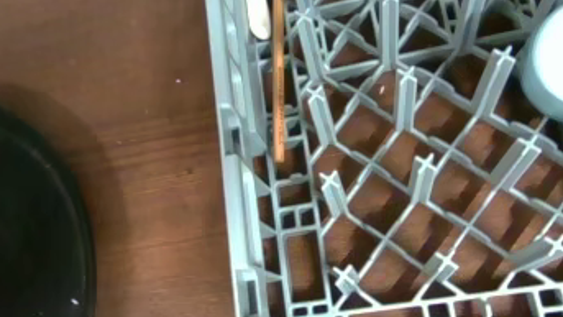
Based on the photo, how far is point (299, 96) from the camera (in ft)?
1.31

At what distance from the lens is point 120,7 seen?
0.48m

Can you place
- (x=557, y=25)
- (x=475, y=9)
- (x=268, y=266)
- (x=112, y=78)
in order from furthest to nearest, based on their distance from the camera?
1. (x=112, y=78)
2. (x=268, y=266)
3. (x=475, y=9)
4. (x=557, y=25)

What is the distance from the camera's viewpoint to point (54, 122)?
1.504 feet

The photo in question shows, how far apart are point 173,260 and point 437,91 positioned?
0.760ft

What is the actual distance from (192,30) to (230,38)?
11.0cm

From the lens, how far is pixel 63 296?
15.94 inches

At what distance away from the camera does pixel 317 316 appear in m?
0.35

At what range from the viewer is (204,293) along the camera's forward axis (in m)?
0.39

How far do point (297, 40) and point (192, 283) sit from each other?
0.20 metres

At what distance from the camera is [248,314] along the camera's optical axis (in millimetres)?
294

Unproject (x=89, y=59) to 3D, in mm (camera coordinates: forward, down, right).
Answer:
(471, -88, -173)

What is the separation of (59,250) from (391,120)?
0.28 meters

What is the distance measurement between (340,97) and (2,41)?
1.087 ft

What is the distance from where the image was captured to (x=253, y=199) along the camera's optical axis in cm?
33.0

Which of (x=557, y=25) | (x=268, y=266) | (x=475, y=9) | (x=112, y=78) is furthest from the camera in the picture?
(x=112, y=78)

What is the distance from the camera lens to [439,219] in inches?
14.56

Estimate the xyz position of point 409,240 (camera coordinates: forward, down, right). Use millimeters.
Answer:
(370, 57, 87)

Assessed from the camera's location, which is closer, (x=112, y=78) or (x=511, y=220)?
(x=511, y=220)

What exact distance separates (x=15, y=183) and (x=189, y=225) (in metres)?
0.17

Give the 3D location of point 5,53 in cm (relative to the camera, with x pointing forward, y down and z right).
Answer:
(49.3, -10.0, -26.2)

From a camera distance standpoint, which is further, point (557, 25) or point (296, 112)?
point (296, 112)

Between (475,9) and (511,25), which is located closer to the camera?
(475,9)
